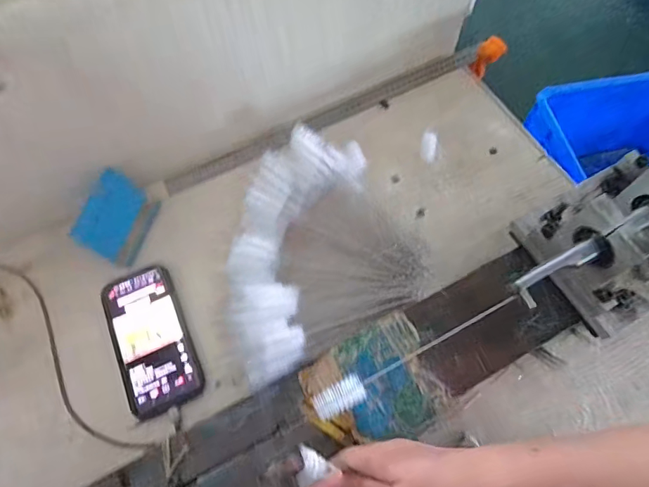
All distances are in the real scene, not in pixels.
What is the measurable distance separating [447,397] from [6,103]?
1.722ft

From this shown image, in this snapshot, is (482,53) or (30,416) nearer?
(30,416)

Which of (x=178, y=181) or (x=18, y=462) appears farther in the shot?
(x=178, y=181)

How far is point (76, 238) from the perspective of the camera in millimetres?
499

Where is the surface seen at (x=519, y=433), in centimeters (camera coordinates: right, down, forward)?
(20.5, 19.8, 45.4)

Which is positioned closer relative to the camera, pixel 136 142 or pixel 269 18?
pixel 269 18

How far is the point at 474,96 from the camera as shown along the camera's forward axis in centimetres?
63.8

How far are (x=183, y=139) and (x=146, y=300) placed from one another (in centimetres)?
21.1

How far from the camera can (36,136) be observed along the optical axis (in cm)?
47.4

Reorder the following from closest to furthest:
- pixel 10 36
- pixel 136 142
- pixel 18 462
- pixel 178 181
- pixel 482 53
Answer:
pixel 10 36, pixel 18 462, pixel 136 142, pixel 178 181, pixel 482 53

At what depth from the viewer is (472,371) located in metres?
0.445

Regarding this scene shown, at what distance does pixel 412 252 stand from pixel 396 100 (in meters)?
0.250

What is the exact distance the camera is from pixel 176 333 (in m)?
0.495

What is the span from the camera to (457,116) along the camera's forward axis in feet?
2.034

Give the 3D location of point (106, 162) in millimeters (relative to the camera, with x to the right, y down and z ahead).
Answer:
(-270, -100, 537)

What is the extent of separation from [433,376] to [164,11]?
0.451 meters

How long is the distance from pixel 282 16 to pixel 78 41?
212 millimetres

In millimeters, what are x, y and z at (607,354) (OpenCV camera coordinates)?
(317, 124, 486)

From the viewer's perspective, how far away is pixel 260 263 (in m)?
0.464

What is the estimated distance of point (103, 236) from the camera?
1.706 feet

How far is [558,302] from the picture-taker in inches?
18.02

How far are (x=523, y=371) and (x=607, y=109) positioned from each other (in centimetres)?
88.2

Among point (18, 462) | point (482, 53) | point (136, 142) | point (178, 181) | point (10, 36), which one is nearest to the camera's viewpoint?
point (10, 36)
